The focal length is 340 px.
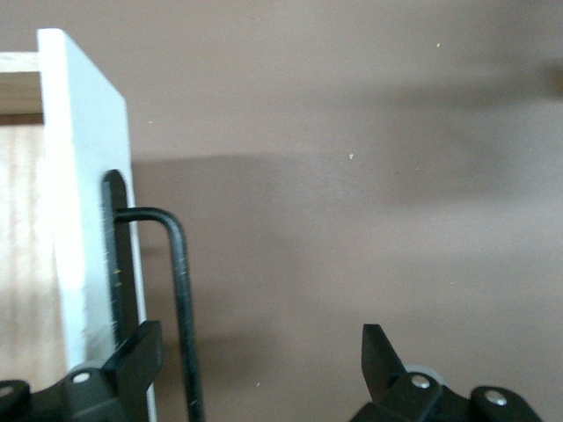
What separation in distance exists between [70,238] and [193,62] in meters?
0.252

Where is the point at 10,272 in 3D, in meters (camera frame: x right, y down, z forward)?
(-0.229, 0.048, 0.284)

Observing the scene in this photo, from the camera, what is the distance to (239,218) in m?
0.328

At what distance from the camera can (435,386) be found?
0.102 meters

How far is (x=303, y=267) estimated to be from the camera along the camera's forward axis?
33.1 cm

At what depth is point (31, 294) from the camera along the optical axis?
11.18 inches

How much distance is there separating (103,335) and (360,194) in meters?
0.259

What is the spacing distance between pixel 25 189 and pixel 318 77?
0.937 ft

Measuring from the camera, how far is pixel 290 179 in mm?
334

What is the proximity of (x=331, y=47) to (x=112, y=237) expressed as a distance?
29.1 centimetres

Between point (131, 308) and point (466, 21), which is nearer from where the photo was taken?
point (131, 308)

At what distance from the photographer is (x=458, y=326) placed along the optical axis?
343 millimetres

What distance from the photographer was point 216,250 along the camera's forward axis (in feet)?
1.063

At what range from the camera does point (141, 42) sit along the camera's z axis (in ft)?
1.074

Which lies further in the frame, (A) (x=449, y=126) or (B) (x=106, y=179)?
(A) (x=449, y=126)

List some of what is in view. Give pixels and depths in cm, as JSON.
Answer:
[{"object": "white panel", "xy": [84, 220], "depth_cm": 14.0}]

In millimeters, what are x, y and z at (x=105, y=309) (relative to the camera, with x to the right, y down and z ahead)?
(-78, 41, 148)

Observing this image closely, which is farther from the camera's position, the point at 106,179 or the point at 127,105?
the point at 127,105
